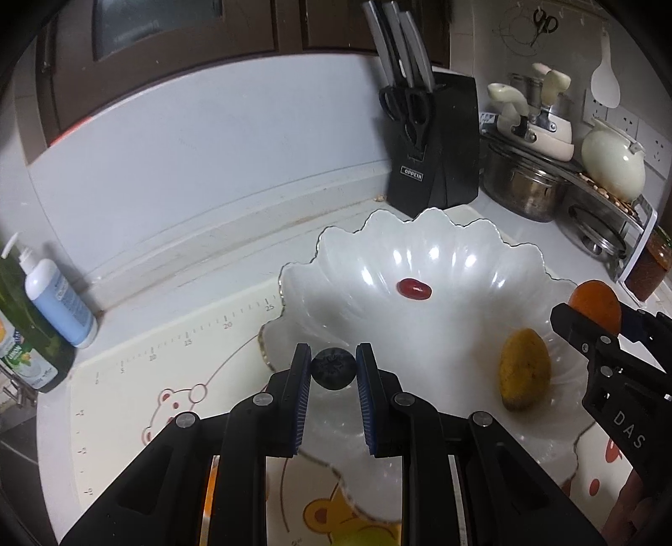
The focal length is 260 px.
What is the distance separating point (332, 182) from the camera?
14.87 inches

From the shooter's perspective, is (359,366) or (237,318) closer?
(359,366)

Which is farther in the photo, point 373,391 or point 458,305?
point 458,305

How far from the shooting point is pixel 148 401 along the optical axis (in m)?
0.19

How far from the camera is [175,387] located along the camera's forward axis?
0.662 ft

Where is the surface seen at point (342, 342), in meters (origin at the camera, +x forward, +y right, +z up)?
(0.219, 0.008, -0.049)

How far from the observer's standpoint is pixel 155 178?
0.24 metres

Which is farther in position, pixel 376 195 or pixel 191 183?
pixel 376 195

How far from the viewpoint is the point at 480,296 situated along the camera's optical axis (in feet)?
0.80

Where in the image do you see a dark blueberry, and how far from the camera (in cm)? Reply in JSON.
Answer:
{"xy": [333, 368], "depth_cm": 11.3}

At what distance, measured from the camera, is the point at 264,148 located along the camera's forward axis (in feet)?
0.97

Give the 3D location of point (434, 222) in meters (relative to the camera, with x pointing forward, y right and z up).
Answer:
(0.258, 0.110, 0.068)

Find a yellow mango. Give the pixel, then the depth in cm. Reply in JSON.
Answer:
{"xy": [524, 370], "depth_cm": 15.4}

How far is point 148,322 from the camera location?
0.845 ft

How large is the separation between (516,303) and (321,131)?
331 millimetres

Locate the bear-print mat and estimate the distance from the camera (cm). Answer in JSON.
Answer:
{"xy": [176, 348], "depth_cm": 23.3}

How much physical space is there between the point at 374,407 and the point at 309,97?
1.163ft

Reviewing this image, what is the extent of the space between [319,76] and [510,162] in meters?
0.36

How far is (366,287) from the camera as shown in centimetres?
25.3

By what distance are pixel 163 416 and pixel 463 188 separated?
506 millimetres
